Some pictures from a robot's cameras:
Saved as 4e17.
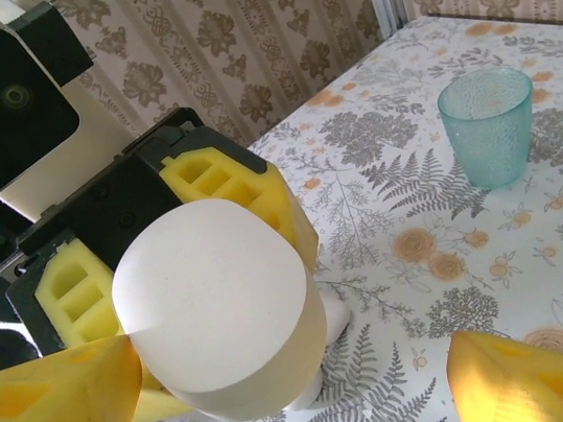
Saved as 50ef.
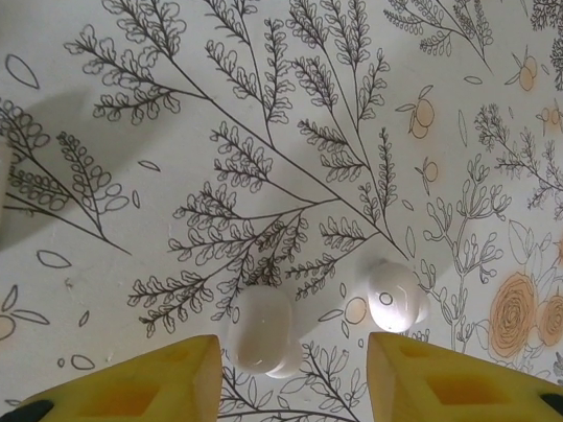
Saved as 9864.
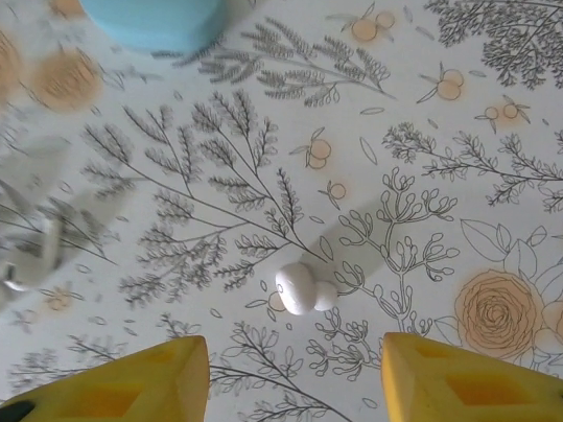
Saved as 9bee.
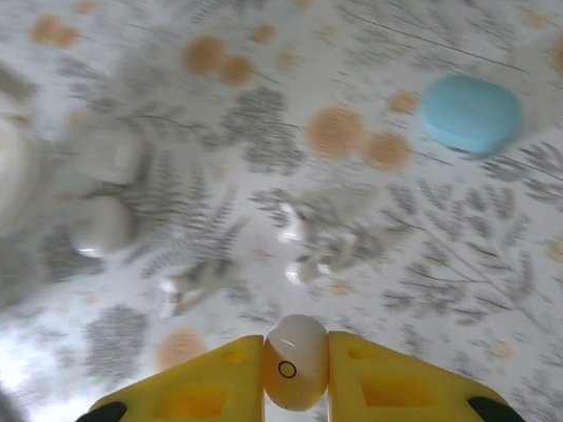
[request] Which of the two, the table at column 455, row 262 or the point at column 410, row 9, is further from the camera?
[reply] the point at column 410, row 9
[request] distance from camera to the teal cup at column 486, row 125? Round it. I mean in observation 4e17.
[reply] ~33 cm
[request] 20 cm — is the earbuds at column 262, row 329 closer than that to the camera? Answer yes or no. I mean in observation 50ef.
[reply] yes
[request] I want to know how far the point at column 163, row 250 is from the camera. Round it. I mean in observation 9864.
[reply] ~18 cm
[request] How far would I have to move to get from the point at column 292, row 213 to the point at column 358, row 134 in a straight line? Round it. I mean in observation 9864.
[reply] ~5 cm
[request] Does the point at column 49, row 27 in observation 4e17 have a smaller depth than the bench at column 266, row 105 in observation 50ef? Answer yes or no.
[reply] no
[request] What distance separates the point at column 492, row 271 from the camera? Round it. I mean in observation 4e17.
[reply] ~34 cm
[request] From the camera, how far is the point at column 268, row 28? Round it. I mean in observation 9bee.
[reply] ~34 cm
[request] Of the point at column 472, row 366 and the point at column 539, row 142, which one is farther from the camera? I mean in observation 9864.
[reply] the point at column 539, row 142
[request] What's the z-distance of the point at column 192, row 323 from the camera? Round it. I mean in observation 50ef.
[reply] ~10 cm
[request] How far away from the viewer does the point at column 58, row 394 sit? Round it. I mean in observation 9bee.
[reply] ~32 cm
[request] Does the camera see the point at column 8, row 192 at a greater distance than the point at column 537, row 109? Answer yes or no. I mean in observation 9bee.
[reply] no
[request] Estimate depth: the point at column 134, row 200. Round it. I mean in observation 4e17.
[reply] ~16 cm
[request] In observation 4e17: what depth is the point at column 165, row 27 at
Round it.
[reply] ~61 cm
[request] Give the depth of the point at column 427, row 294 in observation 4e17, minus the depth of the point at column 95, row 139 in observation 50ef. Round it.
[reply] 27 cm
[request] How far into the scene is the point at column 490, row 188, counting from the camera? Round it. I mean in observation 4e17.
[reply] ~40 cm
